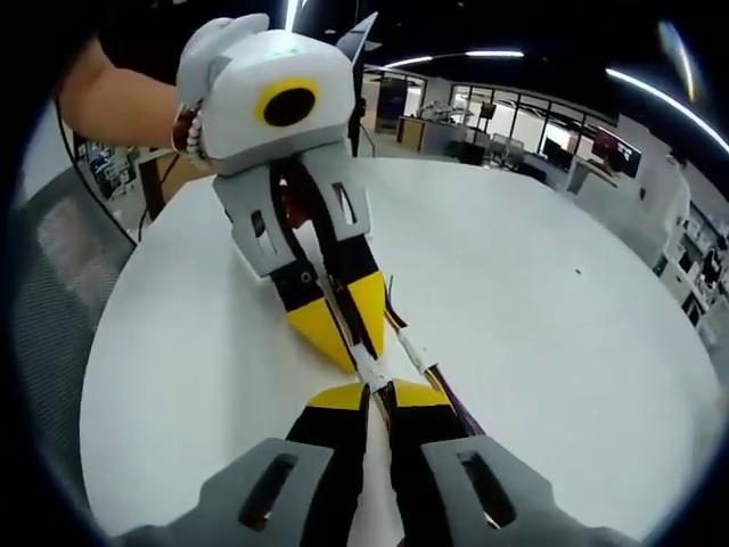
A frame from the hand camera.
Q1. Where along the depth axis is the spot at pixel (335, 152), counting from the camera (m)? A rough figure will do. Number only.
A1. 0.13

Q2. In this photo, does the spot at pixel (441, 89) lie less than 10 m from the point the shot was taken from?
A2. Yes

Q3. I wonder if the spot at pixel (525, 97) is further away from the camera than the spot at pixel (509, 315).
A3. Yes

Q4. depth from camera for the spot at pixel (179, 266)
Give it in m. A rough figure will do. Number only.
A4. 0.19

Q5. Compare the depth of the spot at pixel (206, 335) and the spot at pixel (437, 125). Which is farther?
A5. spot at pixel (437, 125)

Q6. How distant is the spot at pixel (525, 97) from the spot at pixel (437, 125) (m)? A rough figure will do. Number only.
A6. 2.59

